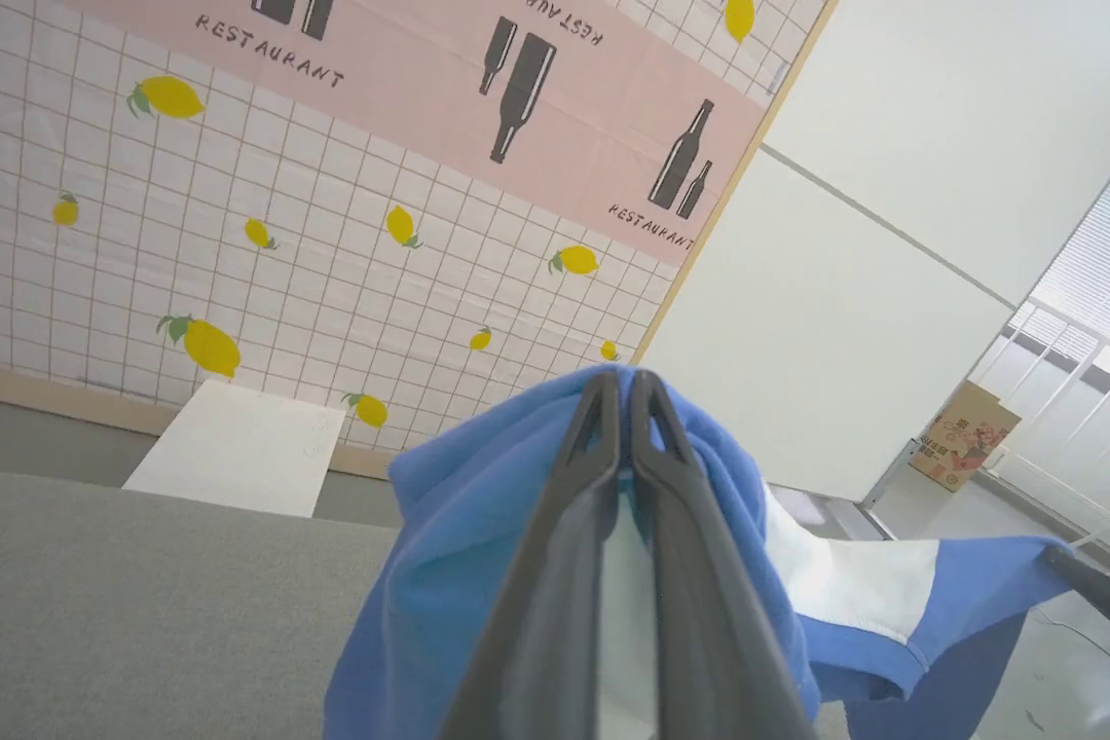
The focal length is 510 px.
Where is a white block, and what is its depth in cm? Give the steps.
Pixel: (237, 447)
Edges: (164, 431), (325, 473)
Apparent size = sqrt((325 - 164)^2 + (473 - 431)^2) = 166 px
Physical size: about 22.5 cm
Distance from the camera = focal length * physical size / apparent size = 510 * 22.5 / 166 = 69.1 cm
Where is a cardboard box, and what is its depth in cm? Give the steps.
Pixel: (961, 437)
Edges: (931, 479), (995, 396)
Apparent size = sqrt((995 - 931)^2 + (479 - 396)^2) = 105 px
Physical size: about 55.5 cm
Distance from the camera = focal length * physical size / apparent size = 510 * 55.5 / 105 = 269.6 cm
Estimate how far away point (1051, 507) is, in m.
3.049
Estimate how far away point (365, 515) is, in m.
0.901
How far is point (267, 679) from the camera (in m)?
0.311
